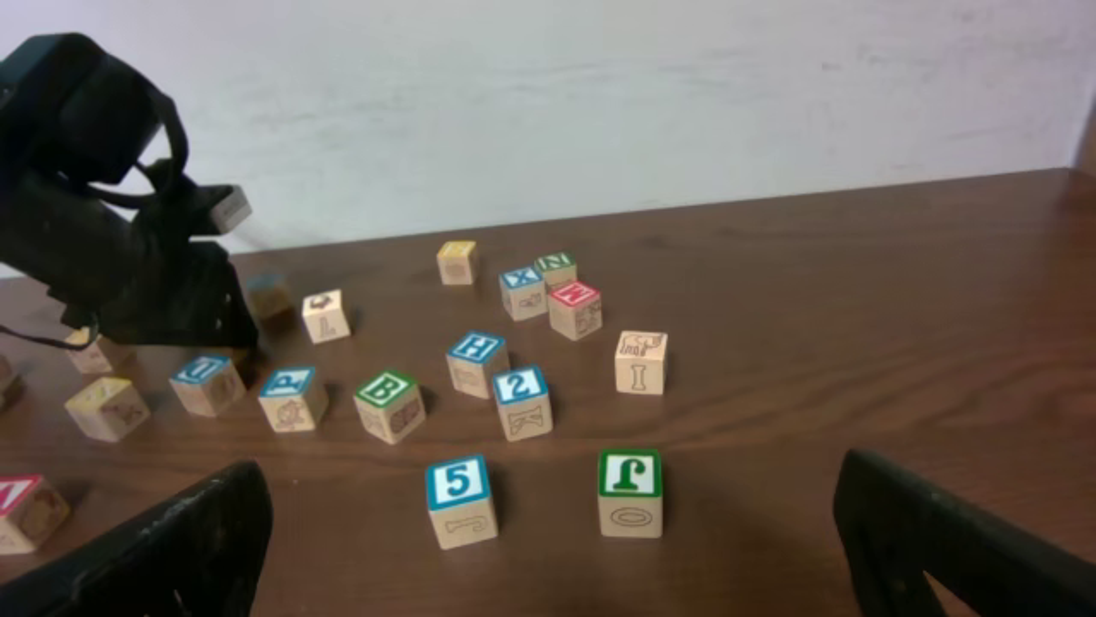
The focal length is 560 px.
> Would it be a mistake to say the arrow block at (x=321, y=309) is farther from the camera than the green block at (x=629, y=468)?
No
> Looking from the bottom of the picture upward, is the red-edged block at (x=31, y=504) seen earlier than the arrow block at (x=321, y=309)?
Yes
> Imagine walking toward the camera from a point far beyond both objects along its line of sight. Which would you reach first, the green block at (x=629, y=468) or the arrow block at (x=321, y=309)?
The arrow block
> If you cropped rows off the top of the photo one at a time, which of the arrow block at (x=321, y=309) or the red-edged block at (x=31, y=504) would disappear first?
The arrow block
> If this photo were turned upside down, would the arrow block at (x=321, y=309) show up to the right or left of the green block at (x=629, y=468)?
Right
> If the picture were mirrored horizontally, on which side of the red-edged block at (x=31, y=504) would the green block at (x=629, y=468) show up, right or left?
Left
